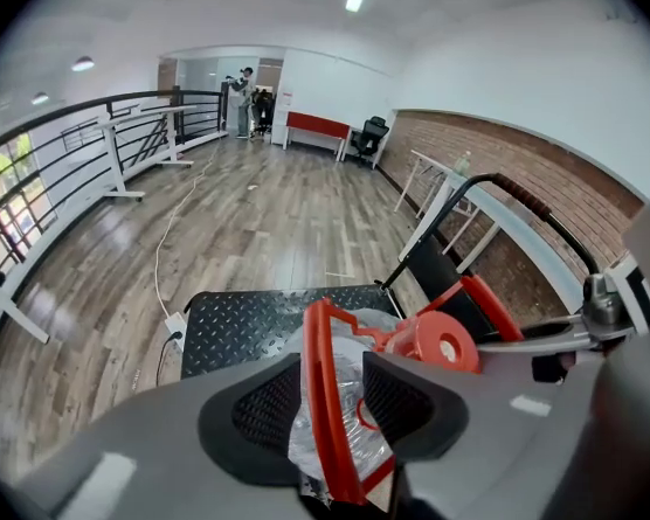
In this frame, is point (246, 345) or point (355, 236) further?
point (355, 236)

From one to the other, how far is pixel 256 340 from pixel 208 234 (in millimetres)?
565

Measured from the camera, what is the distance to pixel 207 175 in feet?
3.534

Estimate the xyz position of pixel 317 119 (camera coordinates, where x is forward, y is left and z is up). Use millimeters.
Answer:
(1792, 100, 1677)

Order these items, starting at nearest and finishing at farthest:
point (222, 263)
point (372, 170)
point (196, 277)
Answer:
1. point (196, 277)
2. point (222, 263)
3. point (372, 170)

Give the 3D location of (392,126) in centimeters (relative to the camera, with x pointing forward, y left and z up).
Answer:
(208.0, -93.6, 191.8)

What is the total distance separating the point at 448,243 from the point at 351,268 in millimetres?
829

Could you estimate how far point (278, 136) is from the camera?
2112 mm

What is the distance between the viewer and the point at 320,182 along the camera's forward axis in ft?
4.571

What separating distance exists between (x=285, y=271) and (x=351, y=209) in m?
0.719

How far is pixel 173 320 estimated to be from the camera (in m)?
0.382

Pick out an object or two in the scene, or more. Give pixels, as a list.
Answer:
- red handle bar [322,401]

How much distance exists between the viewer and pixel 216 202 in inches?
33.79

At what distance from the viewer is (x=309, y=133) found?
88.02 inches

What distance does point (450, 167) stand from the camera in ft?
3.545

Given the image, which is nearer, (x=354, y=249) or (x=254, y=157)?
(x=354, y=249)

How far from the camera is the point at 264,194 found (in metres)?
1.035

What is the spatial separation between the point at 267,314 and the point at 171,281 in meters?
0.397
